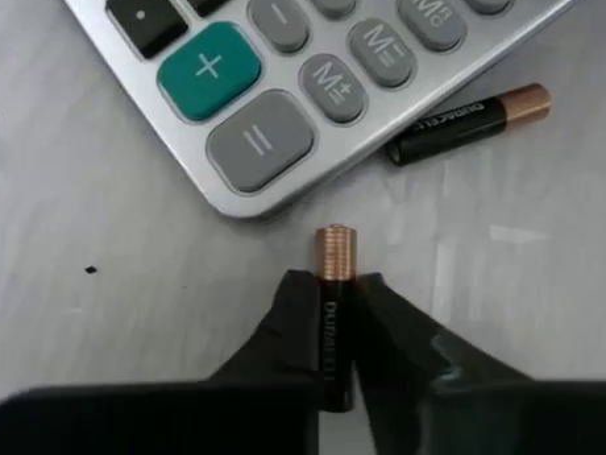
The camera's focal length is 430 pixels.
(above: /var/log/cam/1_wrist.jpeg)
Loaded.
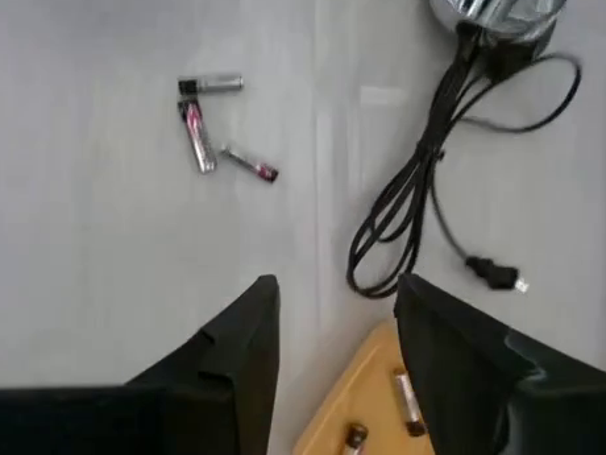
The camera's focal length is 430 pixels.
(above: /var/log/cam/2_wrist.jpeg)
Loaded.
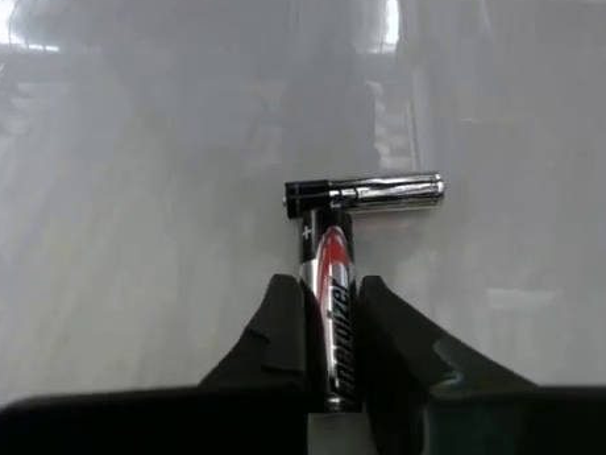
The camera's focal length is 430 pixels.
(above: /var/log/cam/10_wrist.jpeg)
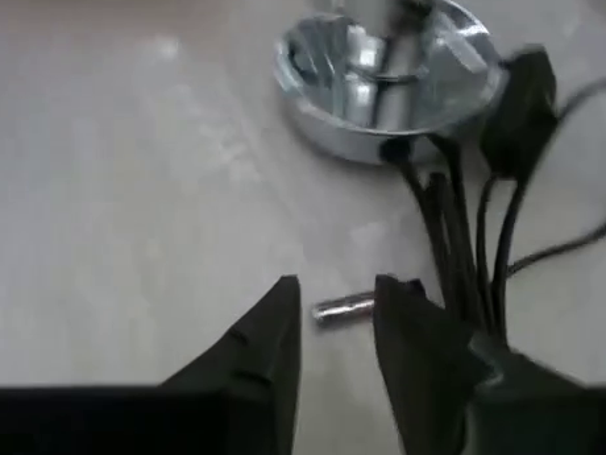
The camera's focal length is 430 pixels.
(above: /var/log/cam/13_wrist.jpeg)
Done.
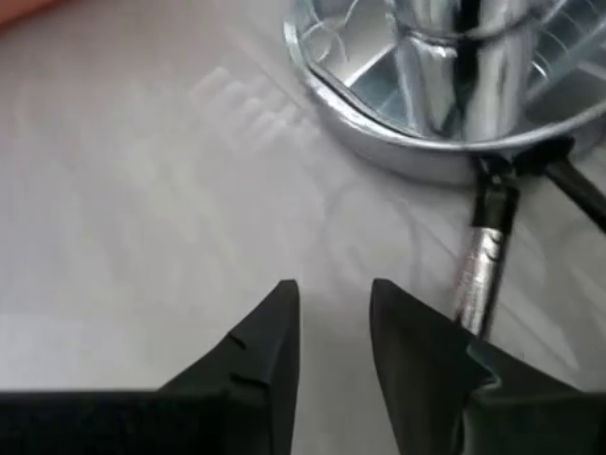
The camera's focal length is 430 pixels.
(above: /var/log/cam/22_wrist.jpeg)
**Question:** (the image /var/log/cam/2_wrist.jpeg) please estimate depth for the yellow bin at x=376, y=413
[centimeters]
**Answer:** 31.1 cm

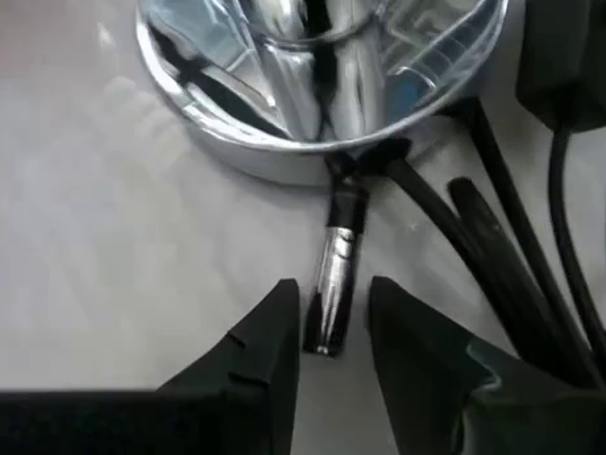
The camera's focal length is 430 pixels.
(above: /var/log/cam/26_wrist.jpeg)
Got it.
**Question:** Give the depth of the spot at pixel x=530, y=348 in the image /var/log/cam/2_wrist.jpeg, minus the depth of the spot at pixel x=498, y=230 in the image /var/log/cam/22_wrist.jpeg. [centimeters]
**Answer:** -3.5 cm

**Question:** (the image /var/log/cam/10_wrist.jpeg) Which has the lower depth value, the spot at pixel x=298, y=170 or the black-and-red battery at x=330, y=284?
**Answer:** the black-and-red battery at x=330, y=284

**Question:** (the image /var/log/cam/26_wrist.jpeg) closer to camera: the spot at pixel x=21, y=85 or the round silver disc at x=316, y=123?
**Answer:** the round silver disc at x=316, y=123

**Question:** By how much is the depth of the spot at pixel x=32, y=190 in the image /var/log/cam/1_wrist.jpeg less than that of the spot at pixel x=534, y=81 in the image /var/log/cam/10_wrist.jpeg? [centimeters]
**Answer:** 3.1 cm

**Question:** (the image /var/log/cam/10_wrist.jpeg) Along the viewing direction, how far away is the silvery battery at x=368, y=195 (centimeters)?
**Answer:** 11.0 cm

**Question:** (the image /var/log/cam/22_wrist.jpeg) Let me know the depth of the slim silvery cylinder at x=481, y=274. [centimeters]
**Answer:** 10.2 cm

